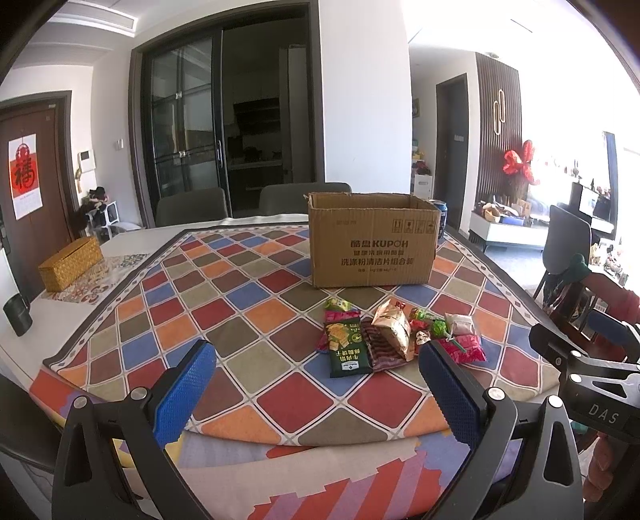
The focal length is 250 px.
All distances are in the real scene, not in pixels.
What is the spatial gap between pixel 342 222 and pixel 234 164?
356.4 cm

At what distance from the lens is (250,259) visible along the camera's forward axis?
57.9cm

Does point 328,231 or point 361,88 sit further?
point 361,88

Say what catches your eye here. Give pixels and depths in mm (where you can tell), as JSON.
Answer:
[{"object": "open cardboard box", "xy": [372, 239], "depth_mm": 403}, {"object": "dark mug", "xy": [17, 315]}, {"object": "tan bag", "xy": [394, 329], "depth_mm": 290}, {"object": "dark green packet", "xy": [345, 348], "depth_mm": 300}, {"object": "pink packet", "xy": [466, 347], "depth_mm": 271}, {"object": "yellow woven box", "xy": [69, 264]}]

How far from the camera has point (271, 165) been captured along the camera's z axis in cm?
326.7

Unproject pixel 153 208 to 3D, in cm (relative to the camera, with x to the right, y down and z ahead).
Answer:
(-140.0, -54.7, 172.5)

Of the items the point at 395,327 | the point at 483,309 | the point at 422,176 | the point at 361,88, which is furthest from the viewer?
the point at 422,176

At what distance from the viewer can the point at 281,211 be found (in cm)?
92.7

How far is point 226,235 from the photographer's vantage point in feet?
2.458

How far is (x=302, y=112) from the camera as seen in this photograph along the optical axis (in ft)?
4.792

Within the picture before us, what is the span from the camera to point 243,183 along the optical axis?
3.375 meters

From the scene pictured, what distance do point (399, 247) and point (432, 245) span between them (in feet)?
0.214

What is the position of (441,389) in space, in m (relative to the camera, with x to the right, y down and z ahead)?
(0.050, 0.047, 0.081)

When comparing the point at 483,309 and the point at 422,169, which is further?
the point at 422,169

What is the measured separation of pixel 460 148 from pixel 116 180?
3833 millimetres

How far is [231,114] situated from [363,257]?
375.5 centimetres

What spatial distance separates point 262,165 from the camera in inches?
128.67

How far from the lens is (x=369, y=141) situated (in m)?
1.416
